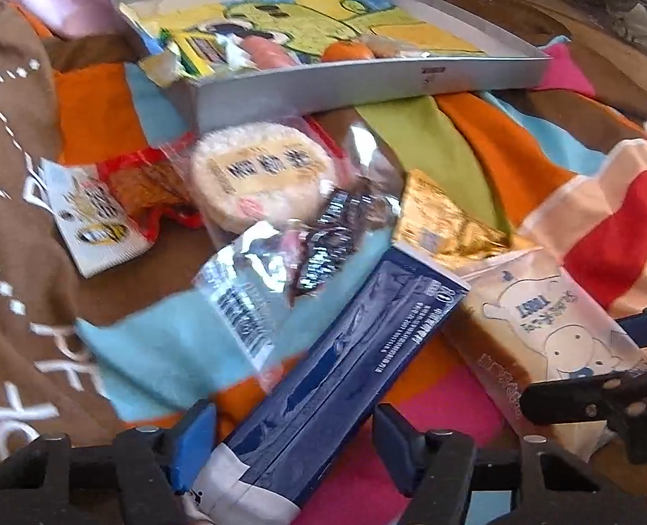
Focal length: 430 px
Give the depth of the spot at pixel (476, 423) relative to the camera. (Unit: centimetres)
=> 18.0
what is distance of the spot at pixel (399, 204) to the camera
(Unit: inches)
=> 8.8
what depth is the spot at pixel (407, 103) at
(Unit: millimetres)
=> 289
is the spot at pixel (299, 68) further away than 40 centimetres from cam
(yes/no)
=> no
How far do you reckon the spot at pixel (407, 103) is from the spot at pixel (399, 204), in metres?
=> 0.107
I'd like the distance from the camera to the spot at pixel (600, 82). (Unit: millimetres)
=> 381
